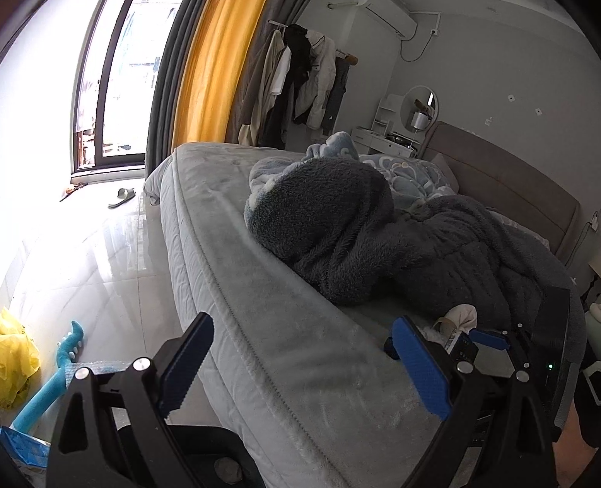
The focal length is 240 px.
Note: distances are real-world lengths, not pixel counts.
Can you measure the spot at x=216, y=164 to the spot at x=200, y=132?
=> about 1080 millimeters
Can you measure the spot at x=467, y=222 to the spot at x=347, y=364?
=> about 446 millimeters
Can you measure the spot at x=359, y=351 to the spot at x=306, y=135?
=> about 2213 millimeters
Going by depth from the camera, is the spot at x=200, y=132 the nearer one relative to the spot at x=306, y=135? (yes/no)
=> yes
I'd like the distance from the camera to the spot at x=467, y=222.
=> about 456 millimeters
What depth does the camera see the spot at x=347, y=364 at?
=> about 233 millimeters
